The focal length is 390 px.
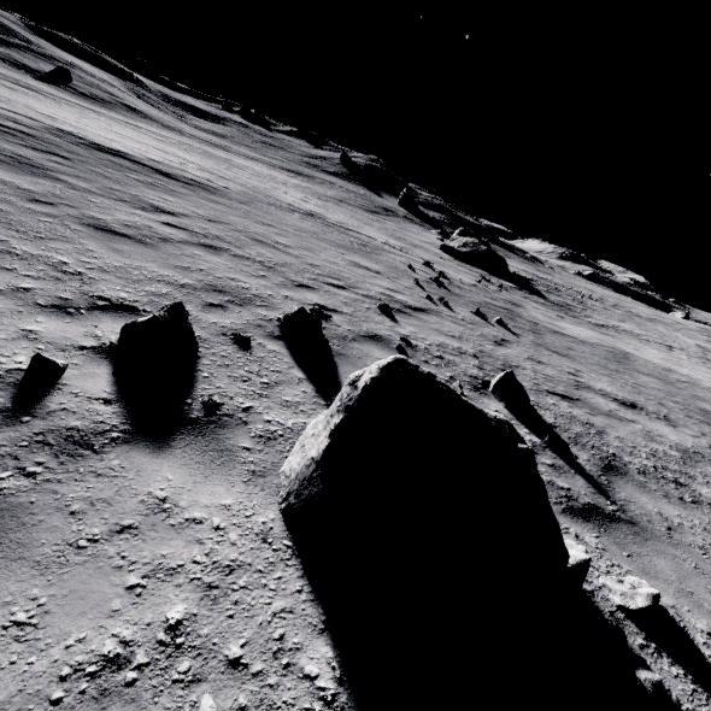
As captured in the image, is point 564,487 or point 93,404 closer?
point 93,404

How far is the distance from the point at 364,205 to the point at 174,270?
4413 cm

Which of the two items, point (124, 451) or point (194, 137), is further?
point (194, 137)

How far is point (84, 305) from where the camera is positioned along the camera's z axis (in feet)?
13.7

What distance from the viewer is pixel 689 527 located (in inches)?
197

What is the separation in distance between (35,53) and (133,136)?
3913 cm

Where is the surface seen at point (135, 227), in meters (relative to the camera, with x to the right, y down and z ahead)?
(-4.26, -2.49, 7.31)

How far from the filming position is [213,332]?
4.80 metres

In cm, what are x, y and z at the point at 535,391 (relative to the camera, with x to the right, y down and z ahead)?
(351, 68, 764)

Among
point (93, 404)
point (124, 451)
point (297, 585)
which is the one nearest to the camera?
point (297, 585)

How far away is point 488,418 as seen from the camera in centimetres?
276

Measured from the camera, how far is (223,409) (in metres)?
3.52

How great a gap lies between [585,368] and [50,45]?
8270 centimetres

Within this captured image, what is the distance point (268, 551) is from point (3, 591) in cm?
128

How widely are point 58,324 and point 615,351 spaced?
1867 centimetres

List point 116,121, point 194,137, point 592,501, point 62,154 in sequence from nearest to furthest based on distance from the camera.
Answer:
1. point 592,501
2. point 62,154
3. point 116,121
4. point 194,137

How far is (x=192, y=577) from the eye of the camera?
6.95 feet

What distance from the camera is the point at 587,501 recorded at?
182 inches

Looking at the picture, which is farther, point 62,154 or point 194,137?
point 194,137

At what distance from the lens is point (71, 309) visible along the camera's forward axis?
4002 millimetres

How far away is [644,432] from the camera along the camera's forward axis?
25.9 feet

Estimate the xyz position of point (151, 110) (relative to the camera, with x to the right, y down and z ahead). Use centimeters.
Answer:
(-2630, -3158, 4843)

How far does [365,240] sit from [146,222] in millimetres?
12274
